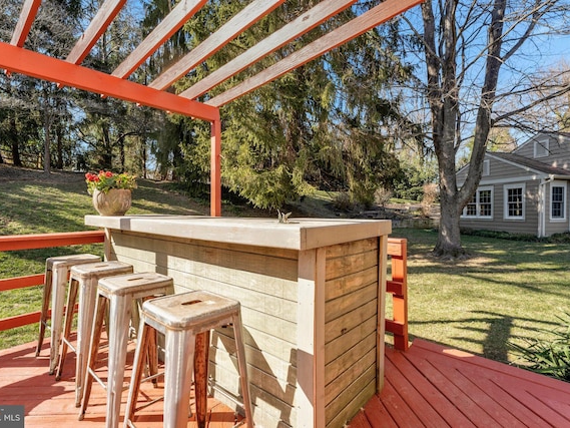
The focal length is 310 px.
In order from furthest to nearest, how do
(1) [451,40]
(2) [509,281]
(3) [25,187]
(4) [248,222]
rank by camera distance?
(3) [25,187]
(1) [451,40]
(2) [509,281]
(4) [248,222]

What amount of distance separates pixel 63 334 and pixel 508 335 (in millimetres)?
4344

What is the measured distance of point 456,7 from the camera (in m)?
6.91

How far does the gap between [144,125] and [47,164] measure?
3608 millimetres

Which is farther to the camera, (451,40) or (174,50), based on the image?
(174,50)

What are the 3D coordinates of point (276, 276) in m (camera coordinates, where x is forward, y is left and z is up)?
(1.54, 0.04, -0.31)

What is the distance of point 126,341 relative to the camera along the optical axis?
59.2 inches

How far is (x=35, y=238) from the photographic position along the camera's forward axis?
8.27 ft

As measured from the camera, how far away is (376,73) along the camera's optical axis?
7.48m

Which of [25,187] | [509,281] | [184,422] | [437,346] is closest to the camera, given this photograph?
[184,422]

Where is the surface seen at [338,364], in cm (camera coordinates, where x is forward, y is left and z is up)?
(158, -27, -77)

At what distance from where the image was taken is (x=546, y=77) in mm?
5775

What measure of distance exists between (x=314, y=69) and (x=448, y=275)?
523 centimetres

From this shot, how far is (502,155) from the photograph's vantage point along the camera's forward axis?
12.3m

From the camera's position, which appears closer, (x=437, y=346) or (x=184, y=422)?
(x=184, y=422)

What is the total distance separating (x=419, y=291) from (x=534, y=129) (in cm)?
410

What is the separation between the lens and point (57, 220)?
6962 millimetres

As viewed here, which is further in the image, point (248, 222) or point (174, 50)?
point (174, 50)

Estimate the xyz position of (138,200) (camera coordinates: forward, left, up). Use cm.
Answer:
(955, 460, 41)

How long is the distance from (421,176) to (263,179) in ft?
60.9

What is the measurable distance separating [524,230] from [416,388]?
1205cm

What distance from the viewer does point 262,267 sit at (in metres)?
1.60

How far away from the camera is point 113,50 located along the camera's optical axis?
32.9 feet
